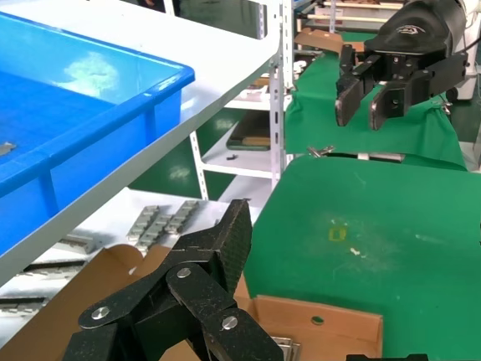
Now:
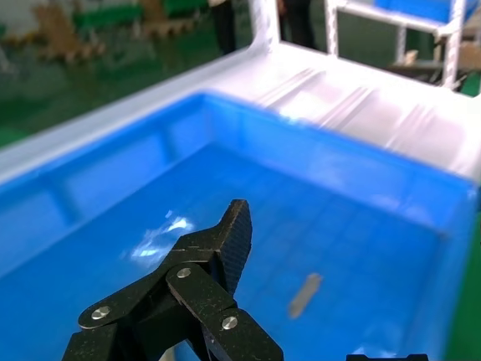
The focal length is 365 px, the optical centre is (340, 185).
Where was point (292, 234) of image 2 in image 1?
[12, 120]
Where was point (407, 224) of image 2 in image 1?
hidden
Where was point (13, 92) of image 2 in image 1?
out of view
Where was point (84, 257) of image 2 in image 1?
out of view
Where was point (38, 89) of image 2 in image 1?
out of view
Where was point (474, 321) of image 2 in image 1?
[271, 238]
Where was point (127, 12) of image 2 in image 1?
out of view
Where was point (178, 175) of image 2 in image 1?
out of view
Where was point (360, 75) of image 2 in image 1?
[151, 18]
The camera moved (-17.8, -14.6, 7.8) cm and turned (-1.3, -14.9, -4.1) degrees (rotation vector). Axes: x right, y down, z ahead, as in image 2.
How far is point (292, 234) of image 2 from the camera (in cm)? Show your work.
Same point in image 1: (12, 120)
Lens distortion: small
With the camera's turn undone = (12, 120) rotated by (1.3, 14.9, 4.1) degrees = (157, 106)
Parallax in x = 157 − 292 = -135 px
Pixels from centre = 157 − 340 = -183 px
Depth = (focal length × move right − pixels from centre × move ahead) ÷ parallax = (365 × (-17.8) − (-183) × 7.8) ÷ (-135) = (-6497 − (-1427.4)) ÷ (-135) = -5069.6 ÷ (-135) = 37.6 cm
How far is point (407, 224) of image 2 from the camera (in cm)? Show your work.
Same point in image 1: hidden, so can't triangulate
Depth by eye ≈ 38.5 cm
